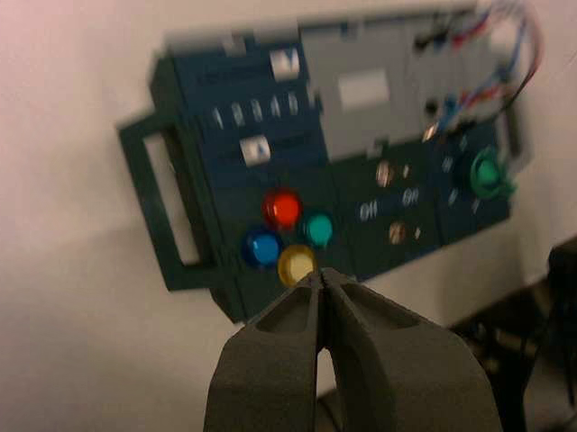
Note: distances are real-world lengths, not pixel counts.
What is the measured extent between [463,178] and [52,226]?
34.6 centimetres

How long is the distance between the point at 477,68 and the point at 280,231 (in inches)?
10.10

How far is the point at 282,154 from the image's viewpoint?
29.9cm

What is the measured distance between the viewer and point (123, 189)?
1.009ft

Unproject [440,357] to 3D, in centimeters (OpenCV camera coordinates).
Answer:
(2.9, 2.7, 7.4)

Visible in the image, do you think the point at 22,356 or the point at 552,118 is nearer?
the point at 22,356

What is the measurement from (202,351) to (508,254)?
426 mm

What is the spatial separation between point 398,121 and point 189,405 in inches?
12.16

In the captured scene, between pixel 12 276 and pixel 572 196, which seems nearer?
pixel 12 276

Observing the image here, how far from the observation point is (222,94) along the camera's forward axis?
278 mm

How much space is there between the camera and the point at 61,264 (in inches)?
11.57

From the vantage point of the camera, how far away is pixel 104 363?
309mm

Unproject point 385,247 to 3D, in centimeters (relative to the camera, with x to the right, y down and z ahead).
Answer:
(8.5, 2.8, 34.2)

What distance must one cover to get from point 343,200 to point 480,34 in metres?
0.223

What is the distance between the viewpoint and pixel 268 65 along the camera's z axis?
291mm

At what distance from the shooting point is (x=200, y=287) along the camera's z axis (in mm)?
281

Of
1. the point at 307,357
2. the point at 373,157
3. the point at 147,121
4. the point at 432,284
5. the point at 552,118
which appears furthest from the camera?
the point at 552,118

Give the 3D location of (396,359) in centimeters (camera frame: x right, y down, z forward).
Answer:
(2.1, 2.8, 7.5)

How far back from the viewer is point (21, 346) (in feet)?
0.937

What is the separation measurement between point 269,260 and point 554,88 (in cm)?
52.1

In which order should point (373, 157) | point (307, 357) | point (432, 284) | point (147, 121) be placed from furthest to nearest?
point (432, 284) > point (373, 157) > point (147, 121) > point (307, 357)

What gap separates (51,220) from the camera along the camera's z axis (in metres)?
0.289

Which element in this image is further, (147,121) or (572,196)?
(572,196)
